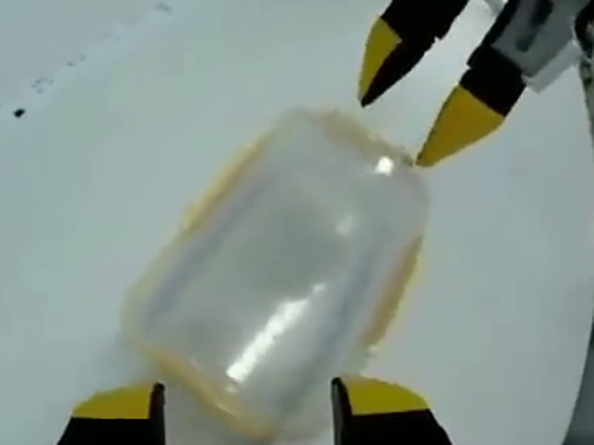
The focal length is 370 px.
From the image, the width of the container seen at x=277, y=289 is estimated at 16.1 cm.
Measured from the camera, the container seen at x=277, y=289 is 24.6 cm away.
